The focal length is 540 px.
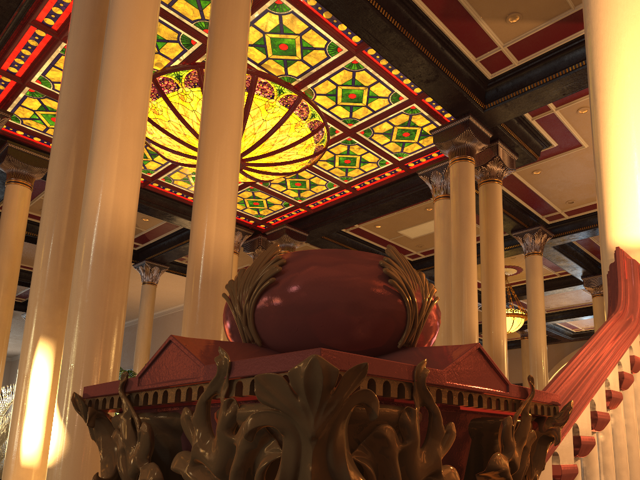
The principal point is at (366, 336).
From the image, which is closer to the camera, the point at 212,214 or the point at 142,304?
the point at 212,214

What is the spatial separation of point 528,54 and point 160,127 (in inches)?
199

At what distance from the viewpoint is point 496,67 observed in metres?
7.03

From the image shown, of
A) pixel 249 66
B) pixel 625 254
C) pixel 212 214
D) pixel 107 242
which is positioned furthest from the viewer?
pixel 249 66

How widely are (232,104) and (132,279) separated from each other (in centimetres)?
1314

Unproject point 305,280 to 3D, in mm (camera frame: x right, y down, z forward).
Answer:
(-66, -64, 618)

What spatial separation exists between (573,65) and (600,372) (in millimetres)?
6440

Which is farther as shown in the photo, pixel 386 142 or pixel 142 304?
pixel 142 304

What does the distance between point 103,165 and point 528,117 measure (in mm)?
6371

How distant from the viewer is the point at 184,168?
31.4ft

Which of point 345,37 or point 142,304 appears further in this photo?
point 142,304

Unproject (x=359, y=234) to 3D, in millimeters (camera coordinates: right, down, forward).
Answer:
(-119, -2355, 12530)

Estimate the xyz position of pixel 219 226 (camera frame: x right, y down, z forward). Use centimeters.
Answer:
(-115, -87, 429)

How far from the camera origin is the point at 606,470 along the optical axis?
1.53 metres

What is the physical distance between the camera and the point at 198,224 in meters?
4.29

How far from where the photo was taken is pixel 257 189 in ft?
33.8

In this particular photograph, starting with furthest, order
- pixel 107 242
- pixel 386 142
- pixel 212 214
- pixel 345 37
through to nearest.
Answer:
pixel 386 142, pixel 345 37, pixel 212 214, pixel 107 242

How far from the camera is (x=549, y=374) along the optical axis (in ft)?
77.5

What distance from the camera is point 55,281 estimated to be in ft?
13.5

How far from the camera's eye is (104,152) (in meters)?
3.71

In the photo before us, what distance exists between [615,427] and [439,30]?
612 centimetres

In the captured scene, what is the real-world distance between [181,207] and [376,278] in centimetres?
1120

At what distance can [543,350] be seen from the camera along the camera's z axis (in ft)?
35.7
